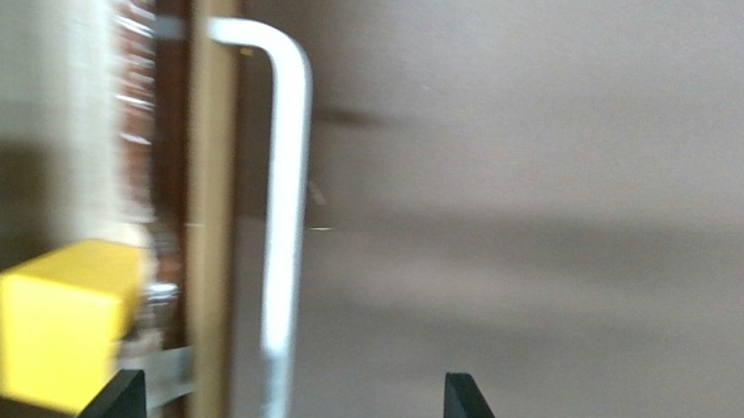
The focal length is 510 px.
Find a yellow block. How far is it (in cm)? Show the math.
Pixel: (58, 324)
Edge pixels: (38, 405), (78, 242)
Size in the image = √((78 − 38)² + (405 − 242)²) = 168 px
Physical size ≈ 6.1 cm
Distance from the camera = focal length × physical size / size in the image = 510 × 6.1 / 168 = 18.5 cm
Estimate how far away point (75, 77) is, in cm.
19.9
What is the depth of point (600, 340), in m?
0.308
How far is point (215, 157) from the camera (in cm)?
17.1
